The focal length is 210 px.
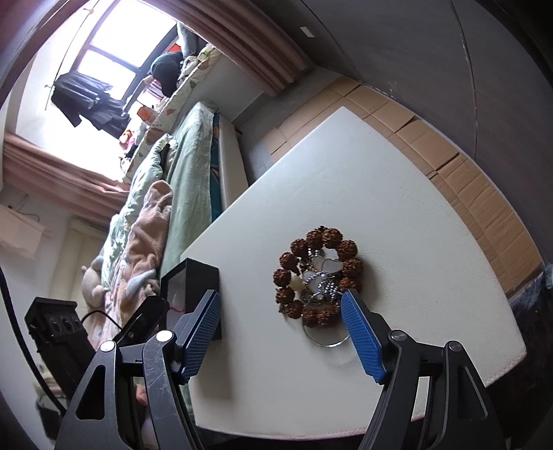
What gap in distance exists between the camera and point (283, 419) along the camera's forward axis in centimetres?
16.5

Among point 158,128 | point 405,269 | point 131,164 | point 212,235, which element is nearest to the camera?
point 405,269

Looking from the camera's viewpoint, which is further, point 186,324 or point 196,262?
point 196,262

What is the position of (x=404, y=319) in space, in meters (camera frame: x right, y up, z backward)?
(0.098, -0.063, -0.137)

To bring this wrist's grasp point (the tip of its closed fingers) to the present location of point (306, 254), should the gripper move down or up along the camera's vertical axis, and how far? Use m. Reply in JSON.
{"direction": "up", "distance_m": 0.021}

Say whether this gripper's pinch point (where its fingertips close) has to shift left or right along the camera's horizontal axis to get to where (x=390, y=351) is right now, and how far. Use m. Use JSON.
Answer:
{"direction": "right", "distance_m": 0.043}

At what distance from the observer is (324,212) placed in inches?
8.95

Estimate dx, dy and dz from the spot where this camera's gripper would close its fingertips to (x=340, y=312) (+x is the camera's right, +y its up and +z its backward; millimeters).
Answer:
(54, -30, -50)

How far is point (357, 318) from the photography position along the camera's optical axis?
91mm

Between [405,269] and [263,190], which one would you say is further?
[263,190]

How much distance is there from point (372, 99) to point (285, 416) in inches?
44.57

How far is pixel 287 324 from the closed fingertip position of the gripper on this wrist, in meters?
0.098

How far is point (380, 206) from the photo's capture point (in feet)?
0.601

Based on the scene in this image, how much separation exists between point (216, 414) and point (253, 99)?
183.2 cm

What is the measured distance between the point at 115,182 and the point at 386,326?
231.4 cm

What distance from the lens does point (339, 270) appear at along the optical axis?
18.4 centimetres

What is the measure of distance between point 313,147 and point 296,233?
0.126m

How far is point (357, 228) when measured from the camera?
19.4 centimetres

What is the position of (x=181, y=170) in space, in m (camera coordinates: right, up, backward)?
(-0.365, 0.252, -0.706)

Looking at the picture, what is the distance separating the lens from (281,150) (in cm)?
110.9

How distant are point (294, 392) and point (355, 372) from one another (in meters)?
0.068

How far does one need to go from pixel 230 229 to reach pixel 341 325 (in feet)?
0.771

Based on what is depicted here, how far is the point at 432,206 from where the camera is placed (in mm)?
145

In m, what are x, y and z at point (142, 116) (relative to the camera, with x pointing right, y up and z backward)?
(-1.161, 1.032, -1.310)

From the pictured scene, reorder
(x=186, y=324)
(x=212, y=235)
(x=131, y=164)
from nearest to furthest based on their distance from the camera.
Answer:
(x=186, y=324) < (x=212, y=235) < (x=131, y=164)

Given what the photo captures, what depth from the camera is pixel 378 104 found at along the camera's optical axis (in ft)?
2.459

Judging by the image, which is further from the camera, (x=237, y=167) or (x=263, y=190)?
(x=237, y=167)
